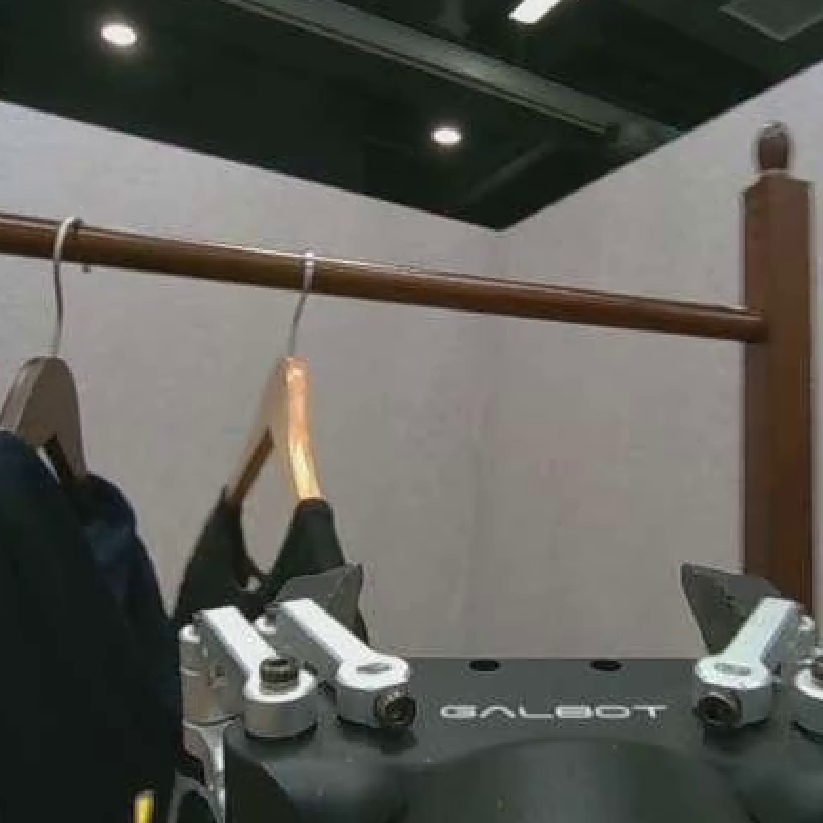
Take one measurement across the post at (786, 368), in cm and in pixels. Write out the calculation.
Actual span ≈ 4.4 cm
Opposite edges: (744, 368), (811, 368)
Apparent span = 811 − 744 = 67 px
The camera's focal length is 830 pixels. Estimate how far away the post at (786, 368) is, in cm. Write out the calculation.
Distance from the camera = focal length × actual span / apparent span = 830 × 4.4 / 67 = 54.5 cm
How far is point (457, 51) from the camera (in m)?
4.122
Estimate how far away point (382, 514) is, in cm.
238.2
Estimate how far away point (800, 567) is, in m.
0.544
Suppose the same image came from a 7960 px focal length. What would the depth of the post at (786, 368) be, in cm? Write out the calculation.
Distance from the camera = focal length × actual span / apparent span = 7960 × 4.4 / 67 = 522.7 cm
